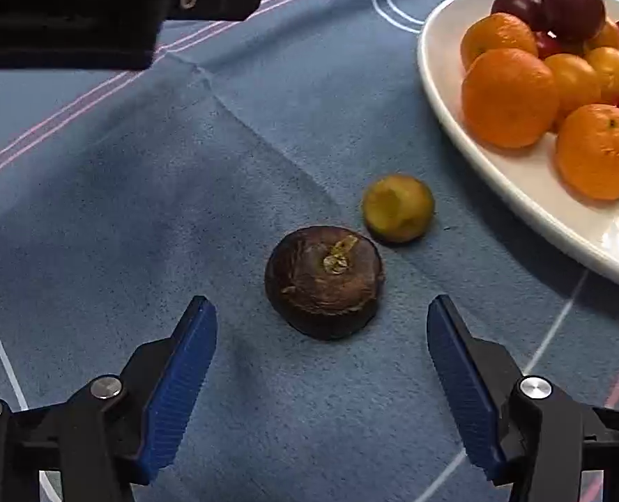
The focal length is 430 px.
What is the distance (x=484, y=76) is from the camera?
16.1cm

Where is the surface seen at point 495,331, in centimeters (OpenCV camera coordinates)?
(6.9, 3.2, 14.8)

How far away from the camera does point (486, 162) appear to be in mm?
144

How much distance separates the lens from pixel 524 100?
0.154 m

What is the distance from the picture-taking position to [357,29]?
9.79 inches

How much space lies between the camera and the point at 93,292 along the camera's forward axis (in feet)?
0.549

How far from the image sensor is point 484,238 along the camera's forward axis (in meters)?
0.168

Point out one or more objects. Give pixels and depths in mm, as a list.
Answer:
- blue tablecloth (154,209): 187 mm
- dark brown fruit (325,282): 142 mm
- small yellow fruit (398,209): 157 mm

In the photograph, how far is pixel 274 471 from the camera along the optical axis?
5.05 inches

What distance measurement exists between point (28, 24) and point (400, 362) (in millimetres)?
147

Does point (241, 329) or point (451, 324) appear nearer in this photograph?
point (451, 324)

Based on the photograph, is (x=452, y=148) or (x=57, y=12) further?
(x=452, y=148)

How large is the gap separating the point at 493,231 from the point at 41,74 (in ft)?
1.054

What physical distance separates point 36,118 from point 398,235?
0.241m

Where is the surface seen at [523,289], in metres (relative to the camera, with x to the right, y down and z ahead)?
(0.084, 0.017, 0.155)

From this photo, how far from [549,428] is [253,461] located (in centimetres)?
9.7

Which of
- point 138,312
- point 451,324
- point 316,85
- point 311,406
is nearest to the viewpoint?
point 451,324

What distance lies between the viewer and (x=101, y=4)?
66 millimetres
